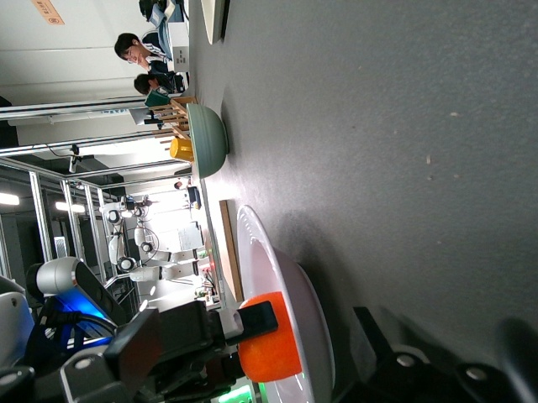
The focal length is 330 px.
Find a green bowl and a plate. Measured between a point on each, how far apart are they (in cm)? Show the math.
Green bowl: at (206, 126), depth ≈ 52.2 cm
Plate: at (311, 389), depth ≈ 16.3 cm
Offset across the image ≈ 25.1 cm
Depth offset = 52.2 − 16.3 = 35.9 cm
Distance = √(offset across the image² + depth offset²) = √(25.1² + 35.9²) = 43.8 cm
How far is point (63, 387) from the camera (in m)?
0.097
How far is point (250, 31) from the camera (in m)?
0.297
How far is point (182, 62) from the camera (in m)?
1.220
